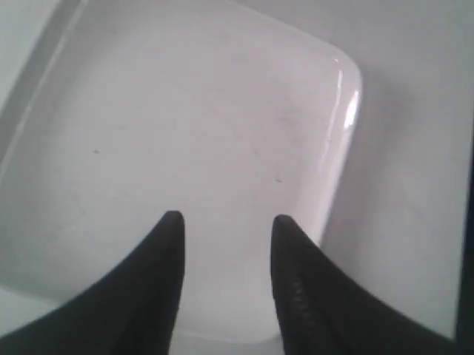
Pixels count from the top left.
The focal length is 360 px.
Operator: sideways and vertical correction to aim the gripper at the plate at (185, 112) in cm?
Robot: left: 3.7 cm; up: 0.9 cm
Operator: Tell me whether the jaws would still fall short of the plate once pushed 40 cm along their axis. True or false?
Robot: false
